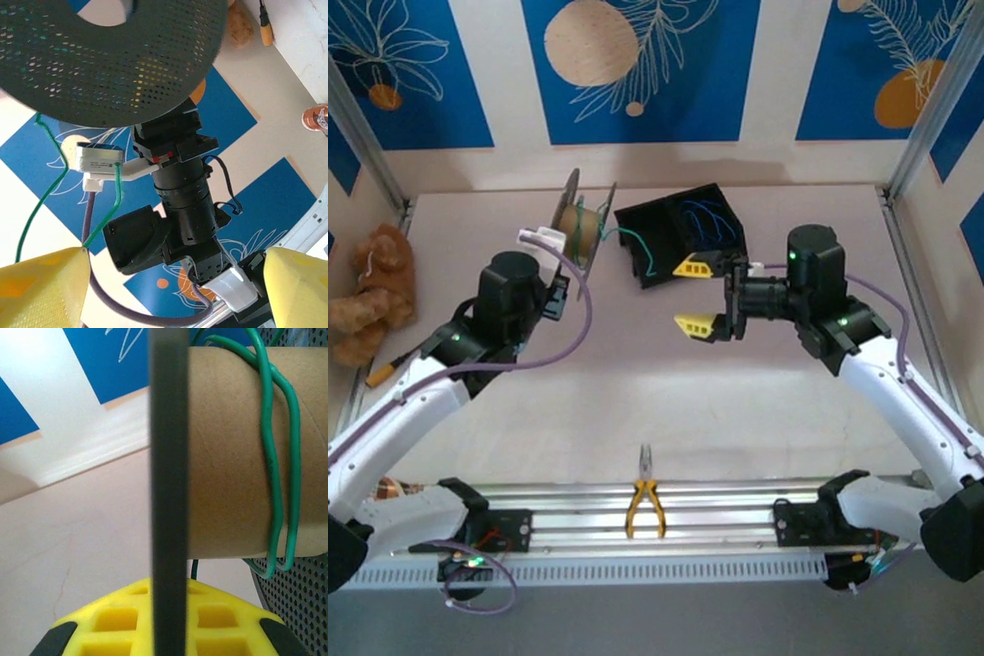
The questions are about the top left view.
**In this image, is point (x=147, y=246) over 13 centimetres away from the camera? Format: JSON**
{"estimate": true}

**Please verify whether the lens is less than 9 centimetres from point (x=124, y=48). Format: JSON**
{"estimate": false}

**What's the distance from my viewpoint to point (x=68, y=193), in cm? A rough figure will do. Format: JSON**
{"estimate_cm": 78}

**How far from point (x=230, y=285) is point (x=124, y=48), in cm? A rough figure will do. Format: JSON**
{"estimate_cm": 36}

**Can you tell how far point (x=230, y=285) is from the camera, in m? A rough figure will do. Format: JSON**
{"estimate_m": 0.40}

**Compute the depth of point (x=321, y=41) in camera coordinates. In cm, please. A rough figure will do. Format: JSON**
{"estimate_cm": 47}

